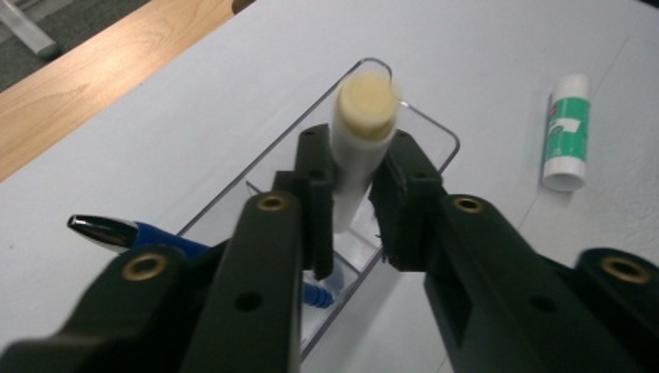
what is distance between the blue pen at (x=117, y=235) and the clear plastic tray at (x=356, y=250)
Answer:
About 15.1 centimeters
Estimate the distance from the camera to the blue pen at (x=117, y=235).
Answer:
About 9.6 centimeters
